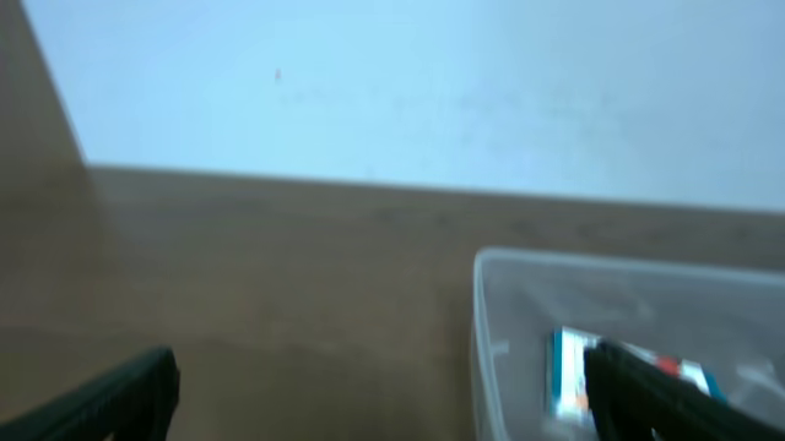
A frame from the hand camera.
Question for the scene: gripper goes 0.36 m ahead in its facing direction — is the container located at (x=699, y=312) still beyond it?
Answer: No.
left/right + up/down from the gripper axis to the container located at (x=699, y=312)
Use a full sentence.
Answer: The alignment correction needed for the container located at (x=699, y=312) in the gripper's own frame is 0.306 m to the right and 0.185 m down.
